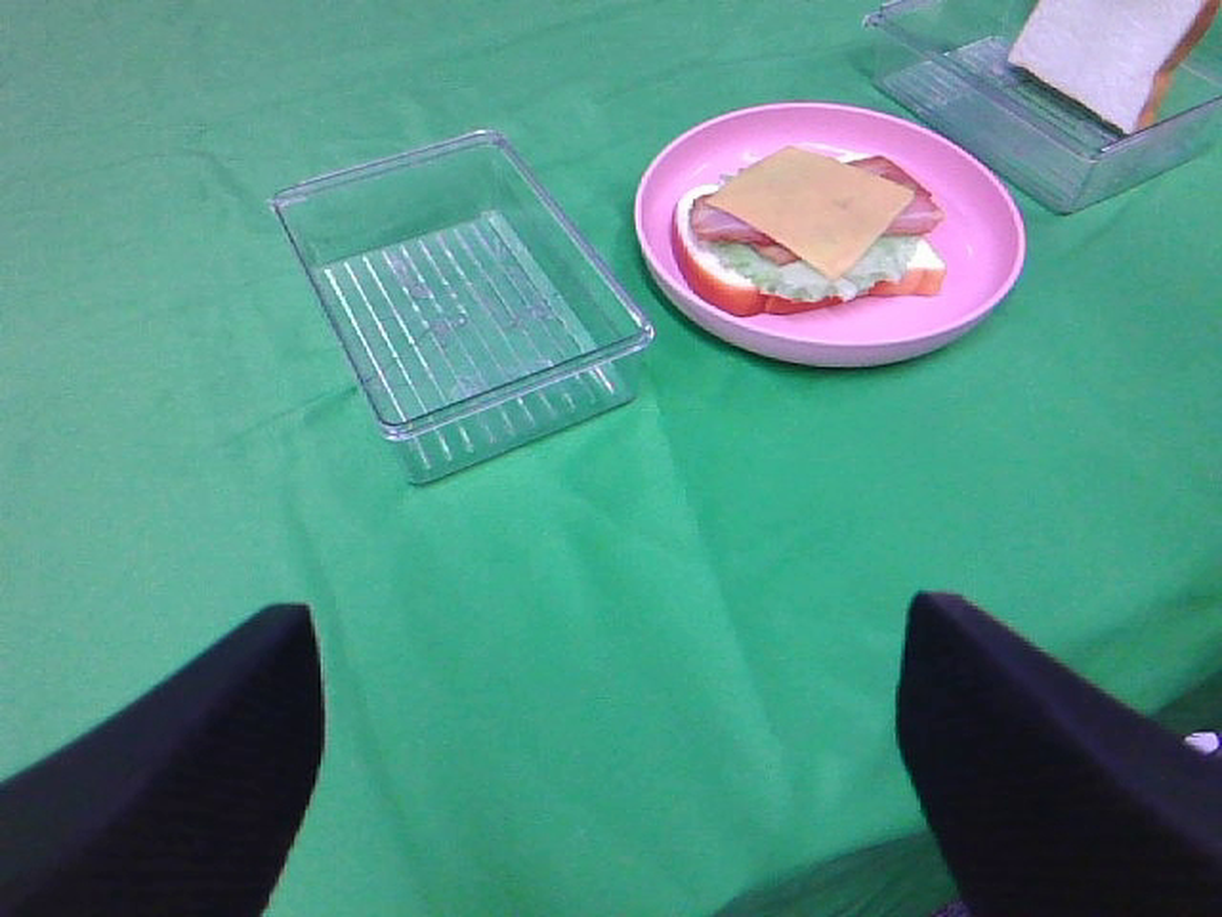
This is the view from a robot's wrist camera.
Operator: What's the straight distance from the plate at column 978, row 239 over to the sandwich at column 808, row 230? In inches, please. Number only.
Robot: 4.3
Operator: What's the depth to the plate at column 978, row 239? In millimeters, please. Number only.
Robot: 533
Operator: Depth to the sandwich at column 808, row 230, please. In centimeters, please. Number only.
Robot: 49.8
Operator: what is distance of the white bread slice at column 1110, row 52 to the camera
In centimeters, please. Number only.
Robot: 60.7
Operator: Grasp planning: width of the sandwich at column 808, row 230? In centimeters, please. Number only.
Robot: 14.5
